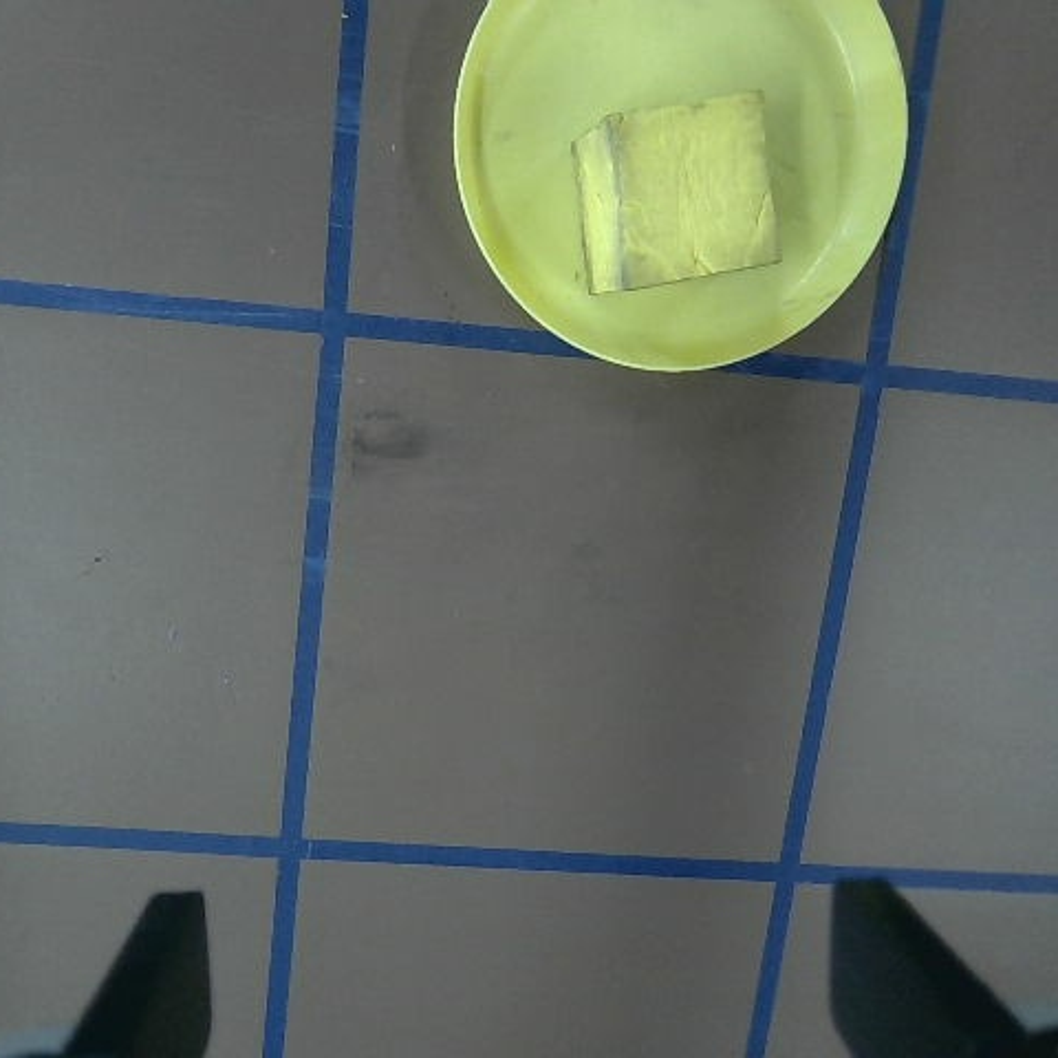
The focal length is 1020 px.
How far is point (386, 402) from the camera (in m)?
0.43
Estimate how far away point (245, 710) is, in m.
0.45
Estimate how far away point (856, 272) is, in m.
0.42
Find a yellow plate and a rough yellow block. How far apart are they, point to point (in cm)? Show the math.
Yellow plate: at (549, 65), depth ≈ 40.9 cm
Rough yellow block: at (673, 177), depth ≈ 36.5 cm
Gap in the image plane ≈ 7.2 cm
Depth gap = 40.9 - 36.5 = 4.4 cm
Straight-line distance = sqrt(gap in the image plane^2 + depth gap^2) = sqrt(7.2^2 + 4.4^2) = 8.4 cm
